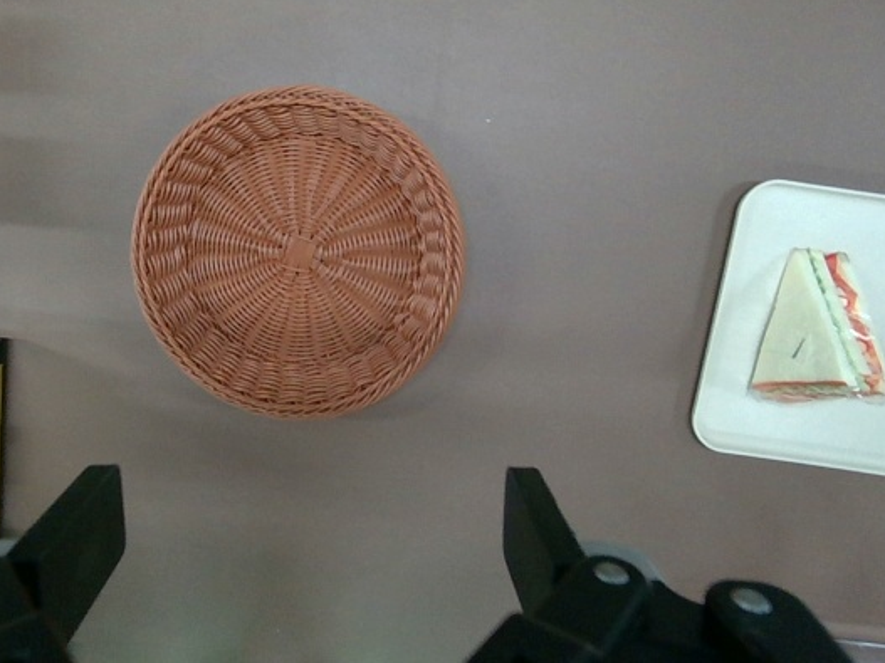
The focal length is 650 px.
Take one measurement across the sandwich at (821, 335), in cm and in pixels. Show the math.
Real size ≈ 13.9 cm
Edges: (821, 250), (821, 398)
Size in pixels = 398 − 250 = 148 px
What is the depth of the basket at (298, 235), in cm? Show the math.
Real size ≈ 29.0 cm
Edges: (298, 88), (298, 417)
Size in pixels = 417 − 88 = 329 px
Distance from the camera = focal length × real size ÷ size in pixels = 650 × 29.0 ÷ 329 = 57.3 cm
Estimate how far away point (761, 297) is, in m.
0.61
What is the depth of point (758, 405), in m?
0.63
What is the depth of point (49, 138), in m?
0.62
